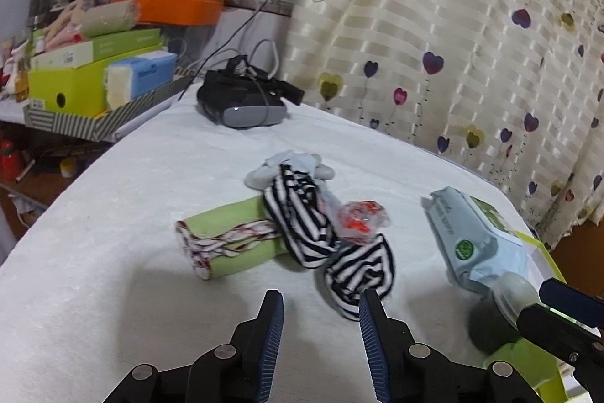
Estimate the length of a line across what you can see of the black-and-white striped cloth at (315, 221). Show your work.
Actual span: about 12.7 cm
Endpoints: (276, 177), (383, 297)
Span in pixels = sqrt((383 - 276)^2 + (297 - 177)^2) = 161 px
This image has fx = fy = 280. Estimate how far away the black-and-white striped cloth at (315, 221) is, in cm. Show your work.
Distance = focal length * actual span / span in pixels = 280 * 12.7 / 161 = 22.1 cm
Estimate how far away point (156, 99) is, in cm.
40.6
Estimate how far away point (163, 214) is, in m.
0.230
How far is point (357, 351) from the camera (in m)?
0.194
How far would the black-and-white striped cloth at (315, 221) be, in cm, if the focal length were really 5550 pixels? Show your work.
Distance = focal length * actual span / span in pixels = 5550 * 12.7 / 161 = 437.8 cm
